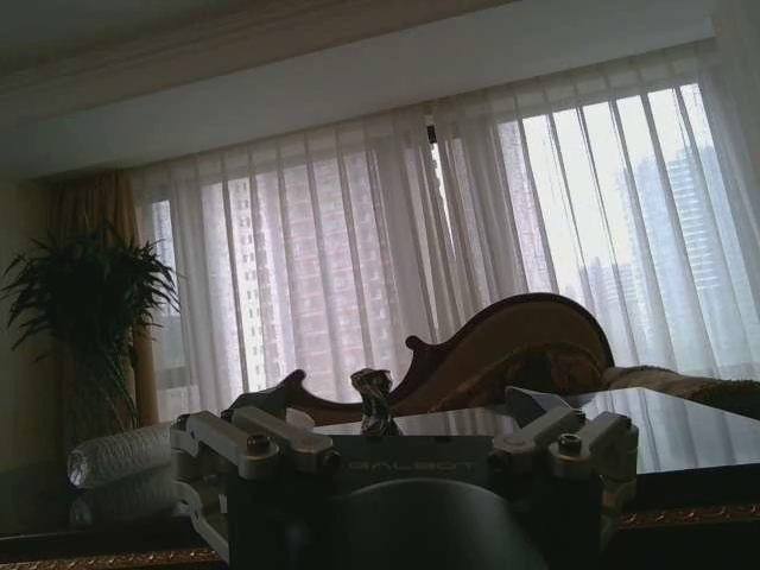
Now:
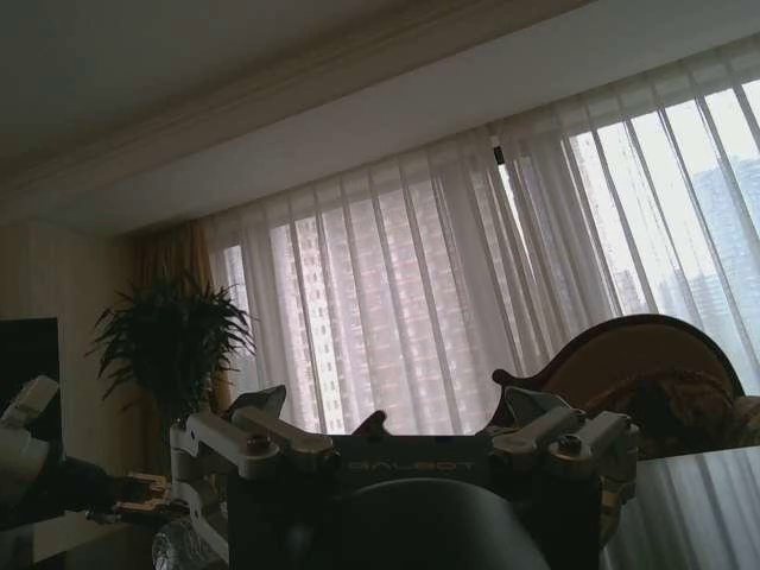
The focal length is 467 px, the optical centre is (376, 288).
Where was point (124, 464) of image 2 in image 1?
[34, 417]
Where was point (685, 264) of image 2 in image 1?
[586, 251]
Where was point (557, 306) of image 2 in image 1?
[472, 282]
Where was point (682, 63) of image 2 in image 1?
[601, 66]
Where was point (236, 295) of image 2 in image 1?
[163, 250]
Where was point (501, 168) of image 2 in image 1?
[433, 146]
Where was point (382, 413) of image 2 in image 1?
[302, 373]
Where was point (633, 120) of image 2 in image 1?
[555, 114]
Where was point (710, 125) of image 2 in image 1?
[619, 127]
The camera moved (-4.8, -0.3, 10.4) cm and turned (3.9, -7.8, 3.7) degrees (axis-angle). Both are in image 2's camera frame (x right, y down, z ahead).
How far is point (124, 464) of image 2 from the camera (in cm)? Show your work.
In image 1: (34, 417)
Lens distortion: small
Corrected for the turn = (34, 417) rotated by (-3.9, 7.8, -3.7) degrees = (126, 458)
Shift in y = 458 - 464 = -6 px, too small to triangulate
Depth by eye ~ 268.2 cm
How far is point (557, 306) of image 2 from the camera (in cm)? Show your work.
In image 1: (472, 282)
Lens distortion: small
Corrected for the turn = (472, 282) rotated by (-3.9, 7.8, -3.7) degrees = (541, 306)
Shift in x = 541 - 557 = -16 px
Pixels from centre = 541 - 376 = 165 px
Depth = (focal length * move right - pixels from centre * move ahead) / shift = (467 * (-4.8) - 165 * 10.4) / (-16) = (-2241.6 - 1716) / (-16) = -3957.6 / (-16) = 247.3 cm
